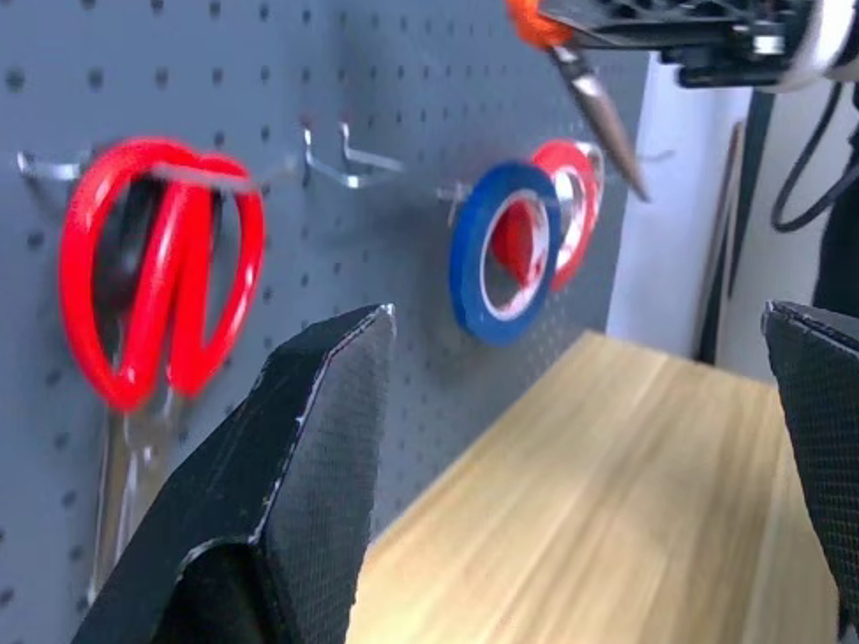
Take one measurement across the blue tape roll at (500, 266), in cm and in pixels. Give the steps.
Real size ≈ 11.6 cm
Edges: (483, 340), (524, 163)
Size in pixels = √((524 - 483)² + (340 - 163)²) = 182 px
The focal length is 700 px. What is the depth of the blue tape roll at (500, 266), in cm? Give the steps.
Depth = focal length × real size / size in pixels = 700 × 11.6 / 182 = 44.6 cm
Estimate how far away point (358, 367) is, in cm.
9.1
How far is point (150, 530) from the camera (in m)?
0.062
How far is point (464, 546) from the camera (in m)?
0.454
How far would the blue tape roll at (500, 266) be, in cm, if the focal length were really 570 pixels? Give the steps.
Depth = focal length × real size / size in pixels = 570 × 11.6 / 182 = 36.3 cm
